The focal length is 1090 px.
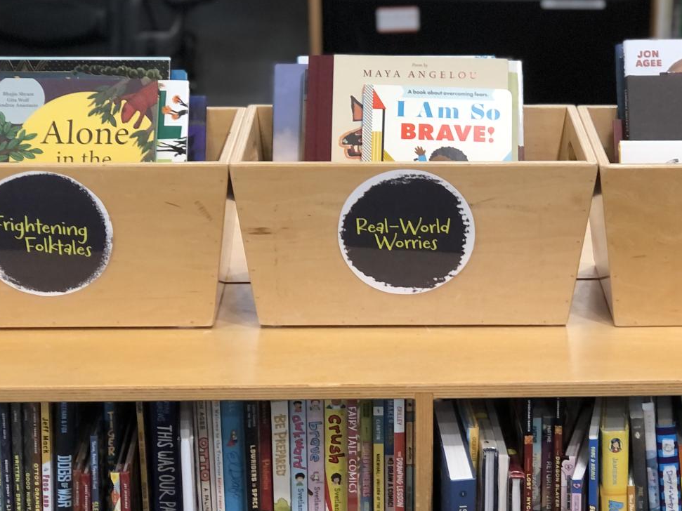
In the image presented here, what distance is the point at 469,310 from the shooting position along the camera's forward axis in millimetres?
1276

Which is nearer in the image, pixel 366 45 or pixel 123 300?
pixel 123 300

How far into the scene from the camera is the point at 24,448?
1328mm

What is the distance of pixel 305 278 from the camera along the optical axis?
1262 millimetres

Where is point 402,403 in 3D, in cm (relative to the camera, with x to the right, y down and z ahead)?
(7, 18, 128)

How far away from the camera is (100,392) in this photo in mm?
1202

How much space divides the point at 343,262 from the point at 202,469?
0.32 m

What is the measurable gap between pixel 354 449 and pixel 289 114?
0.43 metres

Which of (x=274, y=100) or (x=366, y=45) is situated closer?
(x=274, y=100)

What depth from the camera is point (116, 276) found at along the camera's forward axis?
50.3 inches

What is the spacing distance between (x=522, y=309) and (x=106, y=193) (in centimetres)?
49

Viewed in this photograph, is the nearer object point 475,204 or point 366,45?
point 475,204

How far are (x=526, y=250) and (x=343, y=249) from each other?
0.21 meters

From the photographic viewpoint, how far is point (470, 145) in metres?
1.28

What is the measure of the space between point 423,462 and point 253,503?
0.24 m

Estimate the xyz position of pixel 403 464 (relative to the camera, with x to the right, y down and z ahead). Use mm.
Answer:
(75, 251, 1306)

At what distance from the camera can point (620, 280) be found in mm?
1246

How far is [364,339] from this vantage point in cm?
127

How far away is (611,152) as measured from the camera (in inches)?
57.4

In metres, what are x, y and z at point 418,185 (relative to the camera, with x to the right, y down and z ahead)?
(0.09, -0.08, 1.21)

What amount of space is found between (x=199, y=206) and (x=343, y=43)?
247cm
